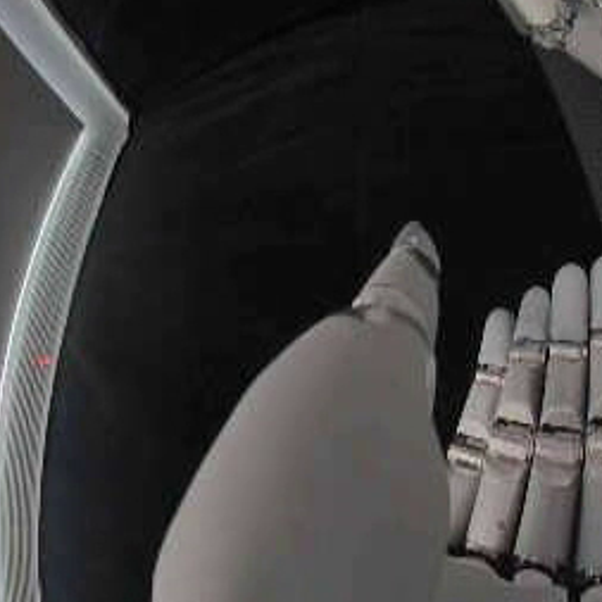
### Give the depth of the surface at (134, 227) relative to the camera. Use meters. No need to be exact.
roughly 1.26 meters

### Give the depth of the surface at (234, 84) relative to the camera. Use meters. No need to be exact.
roughly 1.35 meters

### Give the depth of the surface at (146, 58) relative to the camera. Use meters. No need to be exact.
roughly 1.49 meters

### Give the depth of the surface at (424, 13) relative to the camera. Use meters. No need to be exact.
roughly 1.09 meters

